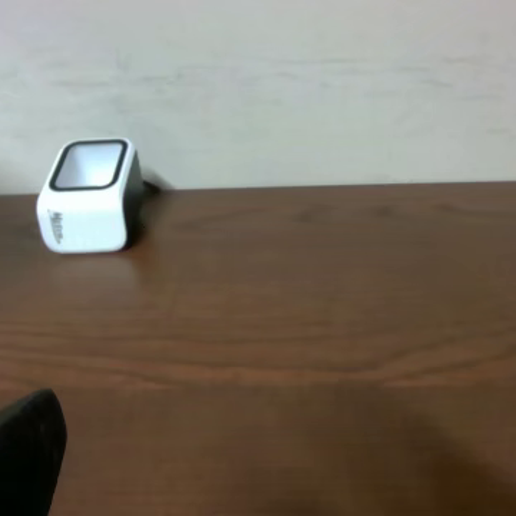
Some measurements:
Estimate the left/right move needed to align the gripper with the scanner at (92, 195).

From here, 194 millimeters to the left.

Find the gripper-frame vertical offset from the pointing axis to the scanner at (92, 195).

You'd move 64 millimeters down.

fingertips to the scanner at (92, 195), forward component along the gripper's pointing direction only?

The scanner at (92, 195): 365 millimeters.

